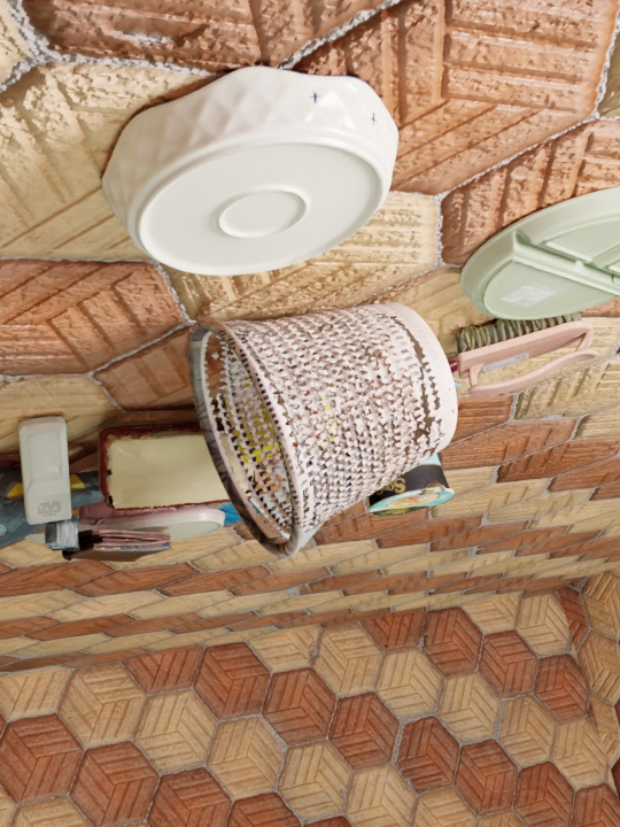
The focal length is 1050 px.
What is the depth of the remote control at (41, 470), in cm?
111.3
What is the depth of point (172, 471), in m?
1.113
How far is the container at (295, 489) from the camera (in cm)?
137.9
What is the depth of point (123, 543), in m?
1.258
